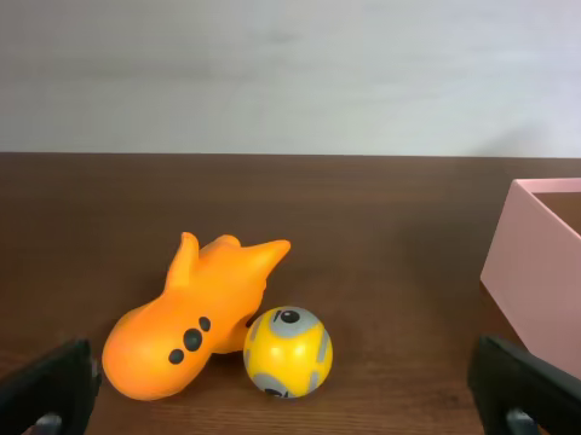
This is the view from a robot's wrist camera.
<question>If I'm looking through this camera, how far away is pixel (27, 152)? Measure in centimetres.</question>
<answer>63.0</answer>
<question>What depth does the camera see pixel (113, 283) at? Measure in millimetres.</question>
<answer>360</answer>
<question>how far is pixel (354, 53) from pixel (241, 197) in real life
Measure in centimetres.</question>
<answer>25.3</answer>
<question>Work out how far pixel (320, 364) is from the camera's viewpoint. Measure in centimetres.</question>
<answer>24.4</answer>
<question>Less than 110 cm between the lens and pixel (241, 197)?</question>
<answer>Yep.</answer>
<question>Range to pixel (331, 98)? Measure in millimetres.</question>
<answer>573</answer>
